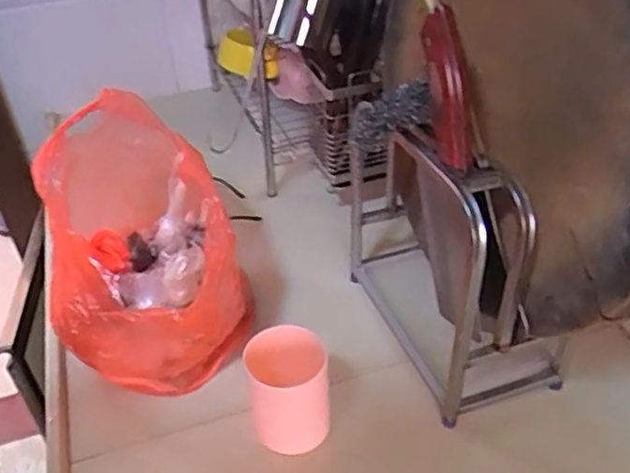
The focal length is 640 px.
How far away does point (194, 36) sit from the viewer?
3.516 ft

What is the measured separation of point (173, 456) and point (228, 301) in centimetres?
14.8

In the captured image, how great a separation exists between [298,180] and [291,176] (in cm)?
1.2

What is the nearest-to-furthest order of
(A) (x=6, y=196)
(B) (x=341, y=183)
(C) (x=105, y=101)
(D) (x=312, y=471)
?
1. (D) (x=312, y=471)
2. (C) (x=105, y=101)
3. (B) (x=341, y=183)
4. (A) (x=6, y=196)

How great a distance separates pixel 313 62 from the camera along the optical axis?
2.356ft

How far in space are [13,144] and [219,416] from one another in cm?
68.3

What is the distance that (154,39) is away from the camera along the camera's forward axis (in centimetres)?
106.2

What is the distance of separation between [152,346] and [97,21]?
66.0cm

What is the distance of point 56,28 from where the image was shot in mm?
1001

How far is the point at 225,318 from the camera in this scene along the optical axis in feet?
1.909

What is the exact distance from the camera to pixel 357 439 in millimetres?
566

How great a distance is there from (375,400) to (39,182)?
14.76 inches

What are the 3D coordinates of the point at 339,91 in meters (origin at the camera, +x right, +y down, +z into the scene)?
(0.028, -0.165, 0.724)

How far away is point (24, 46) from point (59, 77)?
7.0cm

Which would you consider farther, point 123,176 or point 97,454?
point 123,176

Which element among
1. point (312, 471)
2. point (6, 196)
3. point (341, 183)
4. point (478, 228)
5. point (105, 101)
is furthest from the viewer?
point (6, 196)

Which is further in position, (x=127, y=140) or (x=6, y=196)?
(x=6, y=196)

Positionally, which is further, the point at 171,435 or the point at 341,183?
the point at 341,183

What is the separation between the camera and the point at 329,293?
2.460 feet

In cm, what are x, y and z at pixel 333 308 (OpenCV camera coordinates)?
(2.1, 8.2, 72.3)

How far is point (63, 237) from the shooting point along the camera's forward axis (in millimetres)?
578

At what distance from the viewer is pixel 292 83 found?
95.6 cm

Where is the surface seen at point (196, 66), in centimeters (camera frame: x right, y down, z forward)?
(-20.9, -29.9, 110.9)
